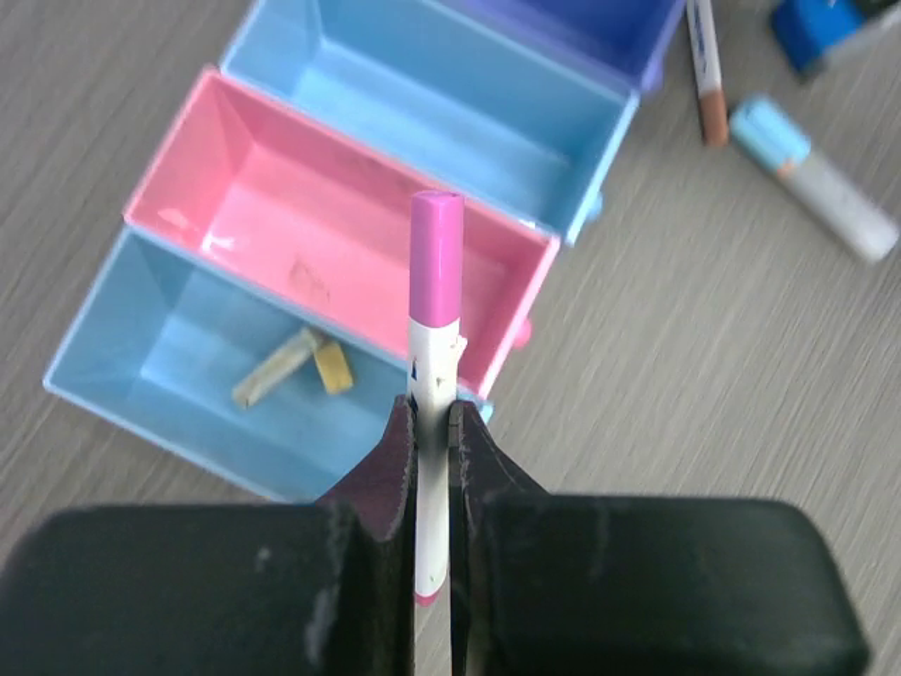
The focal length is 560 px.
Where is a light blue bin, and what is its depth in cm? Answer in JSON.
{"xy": [430, 88], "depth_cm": 30.4}
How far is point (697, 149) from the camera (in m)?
0.32
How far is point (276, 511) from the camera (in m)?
0.04
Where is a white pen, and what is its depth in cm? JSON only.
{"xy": [437, 221], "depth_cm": 12.0}
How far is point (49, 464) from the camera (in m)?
0.28
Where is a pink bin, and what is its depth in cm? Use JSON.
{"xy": [268, 196], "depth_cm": 29.6}
